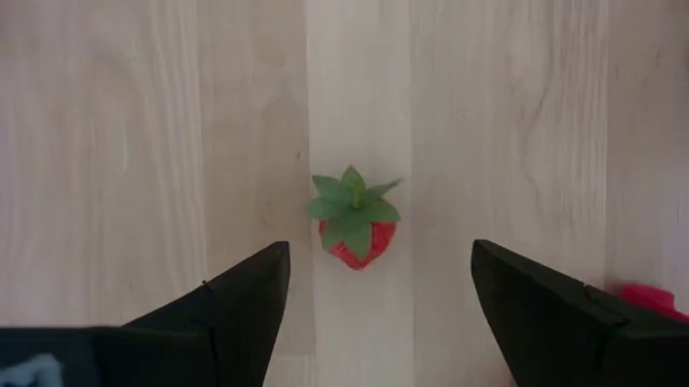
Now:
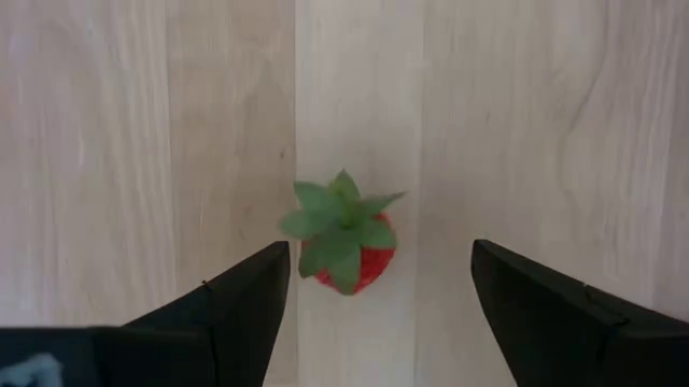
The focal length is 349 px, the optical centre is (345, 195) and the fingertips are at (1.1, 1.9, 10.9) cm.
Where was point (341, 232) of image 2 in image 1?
[352, 213]
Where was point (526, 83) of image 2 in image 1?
[492, 92]
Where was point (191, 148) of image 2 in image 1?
[220, 153]
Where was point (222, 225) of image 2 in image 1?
[247, 217]
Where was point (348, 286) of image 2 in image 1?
[359, 258]
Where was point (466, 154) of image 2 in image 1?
[448, 151]
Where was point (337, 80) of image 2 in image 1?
[342, 92]
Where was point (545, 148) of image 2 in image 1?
[510, 145]
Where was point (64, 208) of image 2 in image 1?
[109, 207]
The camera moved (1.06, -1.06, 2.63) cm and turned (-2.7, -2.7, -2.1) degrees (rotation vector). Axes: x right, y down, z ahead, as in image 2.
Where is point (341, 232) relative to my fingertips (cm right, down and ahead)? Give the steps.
Match in image 1: (352, 213)
Lens distortion: small
Corrected for the turn = (352, 213) rotated by (2.7, 2.7, 2.1) degrees = (368, 197)
Shift in y = 197 - 232 = -35 px
Pixels from centre = 197 - 195 = 2 px
Depth = (focal length * move down - pixels from centre * move ahead) / shift = (349 * (-1.06) - 2 * 2.63) / (-35) = (-369.94 - 5.26) / (-35) = -375.2 / (-35) = 10.7 cm
Right of the camera = (x - centre x) * depth / focal length = (341 - 345) * 10.7 / 349 = -0.1 cm
Down from the camera = (y - centre y) * depth / focal length = (232 - 195) * 10.7 / 349 = 1.1 cm
From the fingertips = (right, down, depth) - fingertips = (-0.1, 1.1, 10.7) - (1.1, 1.9, 10.9) = (-1.2, -0.8, -0.2) cm
Is that point where the fingertips would close? yes
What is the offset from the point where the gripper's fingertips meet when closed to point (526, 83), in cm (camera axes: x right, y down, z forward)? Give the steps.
Match in image 1: (492, 92)
Lens distortion: small
Corrected for the turn = (492, 92) rotated by (2.7, 2.7, 2.1) degrees = (518, 77)
Shift in x = 518 - 526 = -8 px, too small to triangulate
Depth by eye ~ 12.8 cm
Right of the camera = (x - centre x) * depth / focal length = (526 - 345) * 12.8 / 349 = 6.6 cm
Down from the camera = (y - centre y) * depth / focal length = (83 - 195) * 12.8 / 349 = -4.1 cm
From the fingertips = (right, down, depth) - fingertips = (6.6, -4.1, 12.8) - (1.1, 1.9, 10.9) = (5.5, -6.0, 1.9) cm
Is that point where the fingertips would close? no
